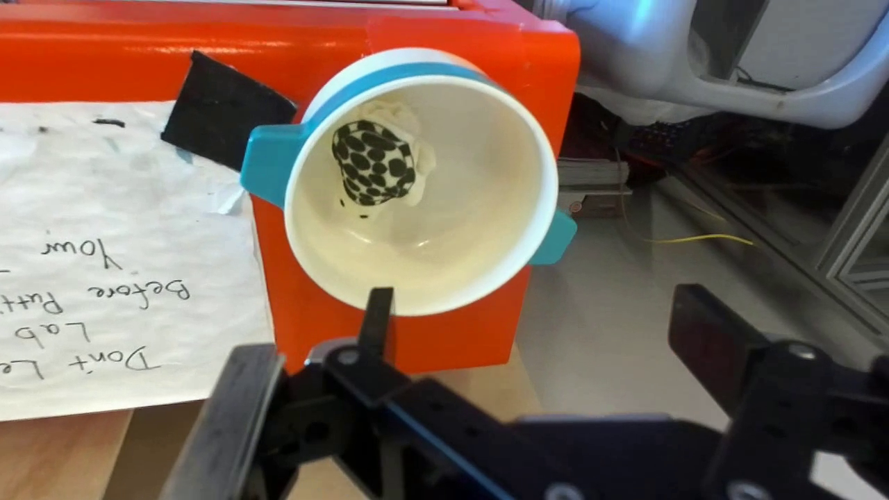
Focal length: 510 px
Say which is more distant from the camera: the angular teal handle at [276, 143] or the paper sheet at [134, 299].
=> The paper sheet.
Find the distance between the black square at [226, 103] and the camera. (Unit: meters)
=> About 0.243 meters.
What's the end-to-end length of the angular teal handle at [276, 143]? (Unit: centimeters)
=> About 3.2 centimeters.
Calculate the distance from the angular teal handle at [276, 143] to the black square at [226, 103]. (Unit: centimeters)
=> About 6.1 centimeters.
